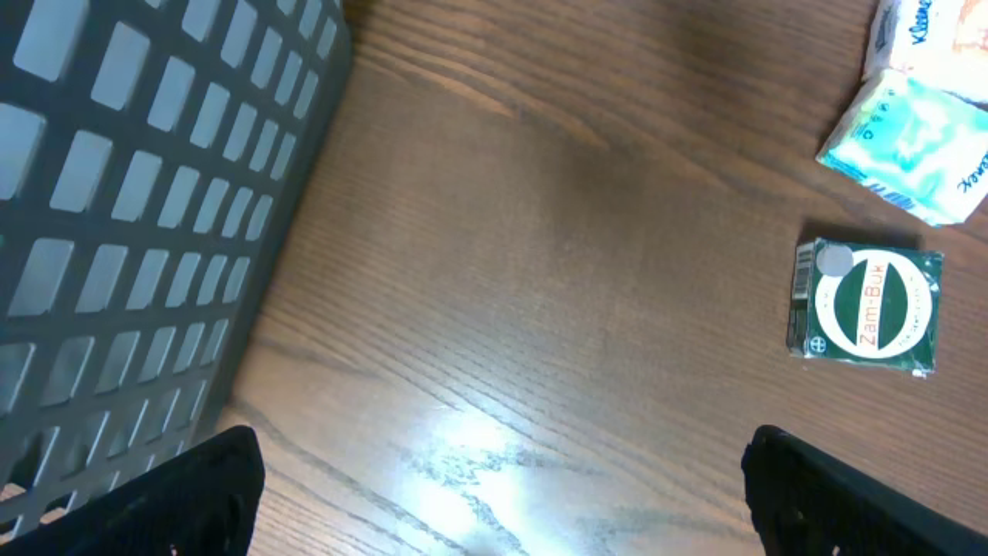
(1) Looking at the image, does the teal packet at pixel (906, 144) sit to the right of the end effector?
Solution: Yep
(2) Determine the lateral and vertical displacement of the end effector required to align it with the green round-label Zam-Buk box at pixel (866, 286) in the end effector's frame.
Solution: Right 7.5 inches, down 1.7 inches
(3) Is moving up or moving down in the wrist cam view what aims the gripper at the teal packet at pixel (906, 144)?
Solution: Up
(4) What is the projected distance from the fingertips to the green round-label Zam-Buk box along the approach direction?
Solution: About 6.3 inches
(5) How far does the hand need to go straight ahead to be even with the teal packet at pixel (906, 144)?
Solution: About 7.5 inches
